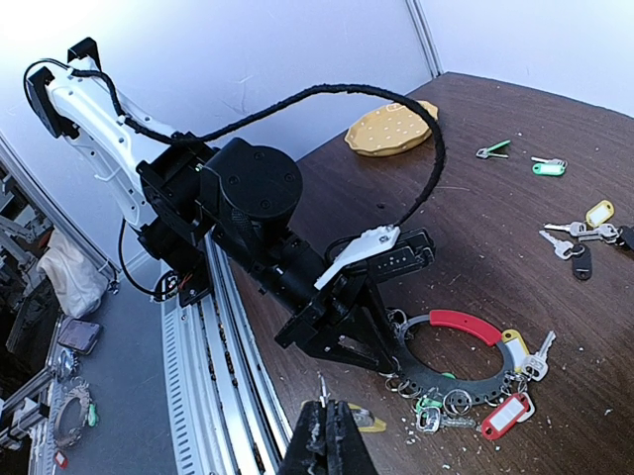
the spot at (159, 253) z-depth (centimeters): 53.1
range to the spot at (281, 245) (centimeters): 28.1
spatial distance the spot at (456, 367) to the spot at (440, 228) (centimeters): 19.3
the spot at (168, 425) range from camera (centimeters): 36.5
